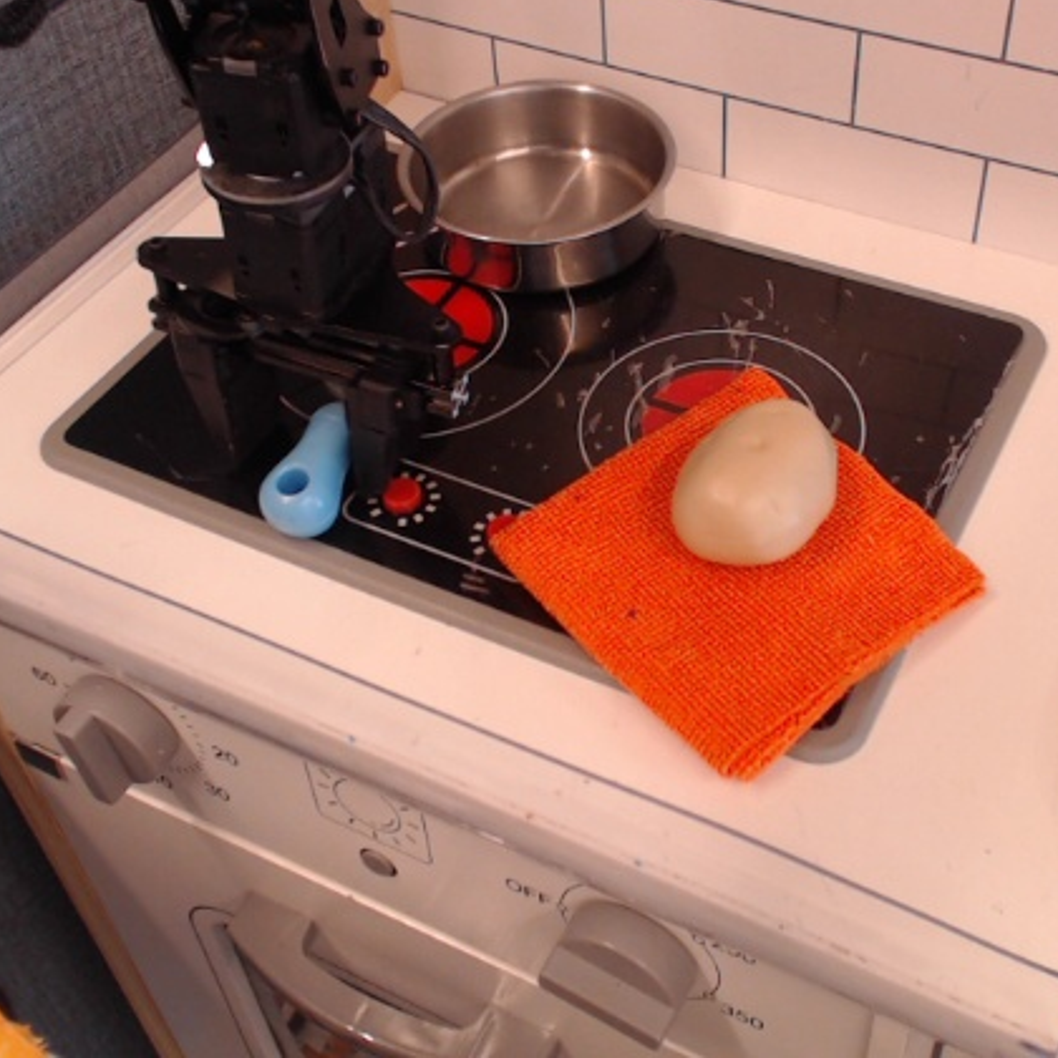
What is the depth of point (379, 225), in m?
0.440
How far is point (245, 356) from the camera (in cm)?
45.6
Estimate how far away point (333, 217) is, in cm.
41.4
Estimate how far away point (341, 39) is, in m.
0.385
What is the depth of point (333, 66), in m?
0.377
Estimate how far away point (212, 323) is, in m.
0.452
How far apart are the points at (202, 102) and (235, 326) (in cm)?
8.5
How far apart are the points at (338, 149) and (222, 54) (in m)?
0.042
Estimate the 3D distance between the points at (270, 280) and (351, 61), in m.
0.067
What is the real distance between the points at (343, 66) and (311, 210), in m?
0.040
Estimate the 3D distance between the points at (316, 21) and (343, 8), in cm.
1.8
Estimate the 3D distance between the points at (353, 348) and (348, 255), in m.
0.031
